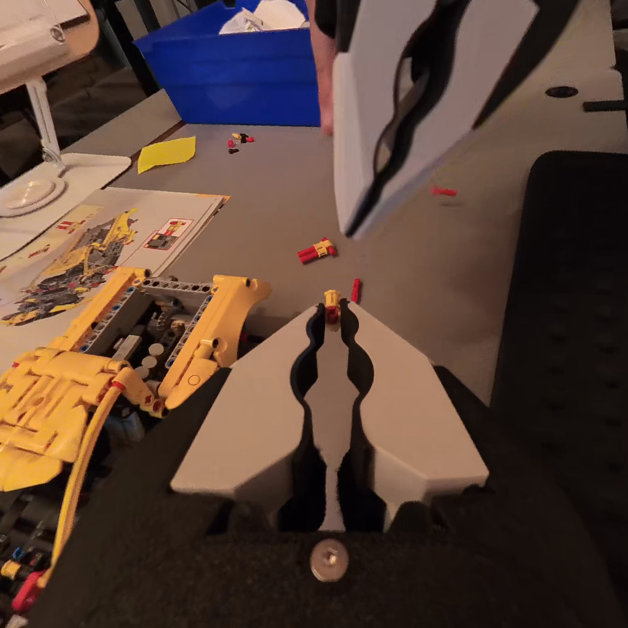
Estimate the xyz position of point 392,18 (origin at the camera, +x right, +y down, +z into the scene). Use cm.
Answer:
(2.7, -9.8, 11.4)

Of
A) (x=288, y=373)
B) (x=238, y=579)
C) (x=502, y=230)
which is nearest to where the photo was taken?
(x=238, y=579)

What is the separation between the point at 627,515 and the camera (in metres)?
0.116

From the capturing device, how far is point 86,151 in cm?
55.0

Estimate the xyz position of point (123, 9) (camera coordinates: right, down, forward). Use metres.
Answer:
(-1.740, -2.801, 3.375)

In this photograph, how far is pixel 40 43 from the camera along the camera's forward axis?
0.356 meters

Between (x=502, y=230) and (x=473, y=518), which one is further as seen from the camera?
(x=502, y=230)

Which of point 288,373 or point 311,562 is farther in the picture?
point 288,373

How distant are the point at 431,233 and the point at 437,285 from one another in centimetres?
6.3

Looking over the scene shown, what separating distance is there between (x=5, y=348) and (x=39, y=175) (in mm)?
360

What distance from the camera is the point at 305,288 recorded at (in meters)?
0.265

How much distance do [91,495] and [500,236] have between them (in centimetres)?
31.8

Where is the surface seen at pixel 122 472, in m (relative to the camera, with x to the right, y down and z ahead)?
(-0.039, 0.033, 0.067)

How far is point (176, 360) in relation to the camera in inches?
7.17

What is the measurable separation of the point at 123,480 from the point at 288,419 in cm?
3.5

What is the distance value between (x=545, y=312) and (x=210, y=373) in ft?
0.646

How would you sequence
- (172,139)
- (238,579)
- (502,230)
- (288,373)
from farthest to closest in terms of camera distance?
1. (172,139)
2. (502,230)
3. (288,373)
4. (238,579)

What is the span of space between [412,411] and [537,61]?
0.466 ft

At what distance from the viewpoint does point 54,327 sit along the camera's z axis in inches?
10.12

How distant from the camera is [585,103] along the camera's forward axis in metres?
0.362

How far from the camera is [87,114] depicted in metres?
2.920

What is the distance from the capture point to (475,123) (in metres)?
0.131
